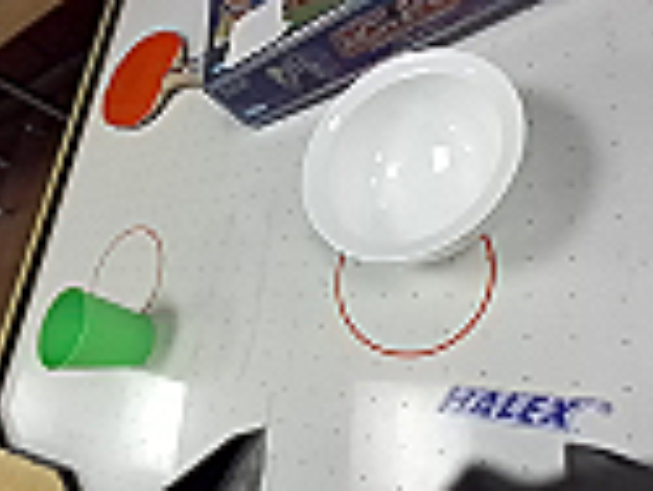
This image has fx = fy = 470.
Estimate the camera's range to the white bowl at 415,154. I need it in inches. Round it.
In this image, the depth of the white bowl at 415,154 is roughly 14in.
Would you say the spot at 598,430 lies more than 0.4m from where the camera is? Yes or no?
No.
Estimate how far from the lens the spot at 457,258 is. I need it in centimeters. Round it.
The depth of the spot at 457,258 is 32cm.
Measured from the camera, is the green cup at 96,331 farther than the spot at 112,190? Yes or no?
No.
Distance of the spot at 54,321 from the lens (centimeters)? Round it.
The camera sees the spot at 54,321 at a depth of 45cm.
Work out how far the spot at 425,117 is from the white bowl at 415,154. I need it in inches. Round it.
The distance from the spot at 425,117 to the white bowl at 415,154 is 1in.
